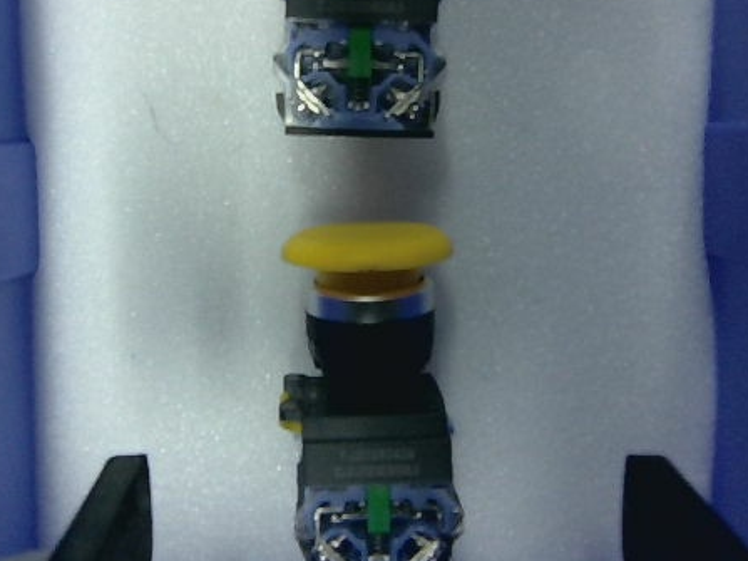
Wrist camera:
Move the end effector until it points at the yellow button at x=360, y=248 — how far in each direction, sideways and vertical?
0.3 inches to the left, then 1.7 inches up
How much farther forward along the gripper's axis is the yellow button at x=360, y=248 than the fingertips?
approx. 0.7 inches
